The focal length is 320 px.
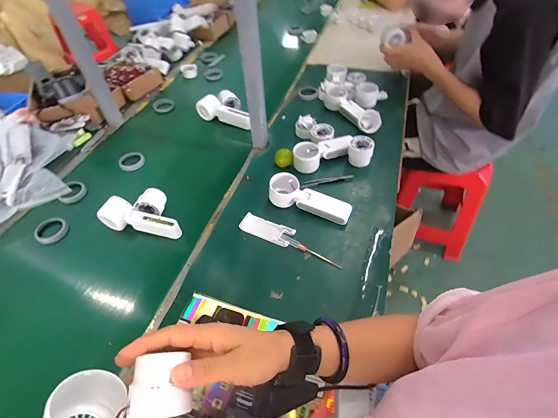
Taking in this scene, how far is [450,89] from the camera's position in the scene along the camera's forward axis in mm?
856

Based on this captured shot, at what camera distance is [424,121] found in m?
1.013

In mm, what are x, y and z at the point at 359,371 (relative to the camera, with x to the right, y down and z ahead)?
(93, 187, 368)

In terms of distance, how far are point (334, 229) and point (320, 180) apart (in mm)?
119

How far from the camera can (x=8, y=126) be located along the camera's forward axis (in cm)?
77.0

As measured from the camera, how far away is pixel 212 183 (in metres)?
0.977

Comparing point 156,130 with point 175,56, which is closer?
point 156,130

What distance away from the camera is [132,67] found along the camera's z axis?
103.2 cm

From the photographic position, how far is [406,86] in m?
0.972

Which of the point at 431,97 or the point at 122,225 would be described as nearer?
the point at 122,225

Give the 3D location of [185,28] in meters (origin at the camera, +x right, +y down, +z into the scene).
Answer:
(-0.351, -0.675, 1.197)

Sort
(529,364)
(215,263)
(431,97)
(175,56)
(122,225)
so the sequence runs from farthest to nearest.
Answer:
(175,56) → (431,97) → (122,225) → (215,263) → (529,364)

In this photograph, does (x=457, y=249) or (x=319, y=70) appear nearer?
(x=319, y=70)

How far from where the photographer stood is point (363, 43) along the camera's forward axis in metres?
1.175

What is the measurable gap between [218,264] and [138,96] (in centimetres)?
69.7

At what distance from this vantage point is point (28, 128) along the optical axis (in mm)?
788

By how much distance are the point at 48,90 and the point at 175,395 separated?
84.7cm

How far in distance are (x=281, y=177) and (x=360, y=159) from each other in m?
0.194

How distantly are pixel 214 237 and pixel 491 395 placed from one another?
18.80 inches

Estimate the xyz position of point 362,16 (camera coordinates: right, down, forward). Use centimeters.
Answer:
(33.0, -75.9, 125.9)

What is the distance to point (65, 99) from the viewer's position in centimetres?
80.2

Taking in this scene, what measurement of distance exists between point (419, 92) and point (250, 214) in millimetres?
793

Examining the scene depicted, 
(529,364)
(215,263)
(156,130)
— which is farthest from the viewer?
(156,130)
